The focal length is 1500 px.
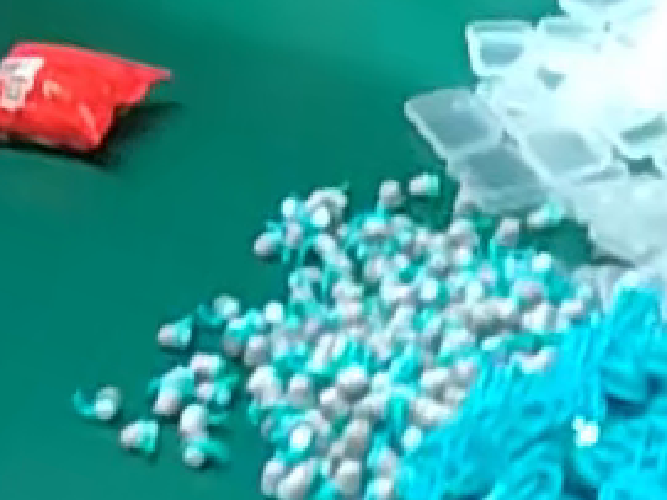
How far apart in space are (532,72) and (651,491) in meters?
0.385

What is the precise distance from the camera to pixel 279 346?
2.096 ft

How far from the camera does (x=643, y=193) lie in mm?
679

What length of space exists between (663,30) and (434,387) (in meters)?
0.362

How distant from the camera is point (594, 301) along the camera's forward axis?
2.044 ft

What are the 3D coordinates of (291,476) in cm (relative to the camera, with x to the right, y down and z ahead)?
(-1.5, 8.3, 55.4)

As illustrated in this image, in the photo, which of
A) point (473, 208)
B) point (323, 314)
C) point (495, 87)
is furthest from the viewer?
point (495, 87)

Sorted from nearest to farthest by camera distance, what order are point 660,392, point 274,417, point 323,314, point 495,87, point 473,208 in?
point 660,392, point 274,417, point 323,314, point 473,208, point 495,87

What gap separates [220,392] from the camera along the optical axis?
615 millimetres

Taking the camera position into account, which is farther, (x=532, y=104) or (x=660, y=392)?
(x=532, y=104)

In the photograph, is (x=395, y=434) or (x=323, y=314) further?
(x=323, y=314)

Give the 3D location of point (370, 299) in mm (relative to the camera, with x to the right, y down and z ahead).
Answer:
(15, 21, 636)

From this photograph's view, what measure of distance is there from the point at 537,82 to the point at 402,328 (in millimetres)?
257

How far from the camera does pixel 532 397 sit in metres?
0.501

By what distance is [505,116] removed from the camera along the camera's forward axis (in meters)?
0.785

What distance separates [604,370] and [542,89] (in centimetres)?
30.2

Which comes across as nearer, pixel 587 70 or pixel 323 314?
pixel 323 314

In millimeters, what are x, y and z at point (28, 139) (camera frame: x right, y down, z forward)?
(-162, -59, 789)

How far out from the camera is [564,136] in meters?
0.762

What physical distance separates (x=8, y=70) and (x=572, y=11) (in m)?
0.333

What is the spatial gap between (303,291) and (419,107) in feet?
0.582

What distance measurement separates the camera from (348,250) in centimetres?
70.0

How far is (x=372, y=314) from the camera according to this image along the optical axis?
0.622m
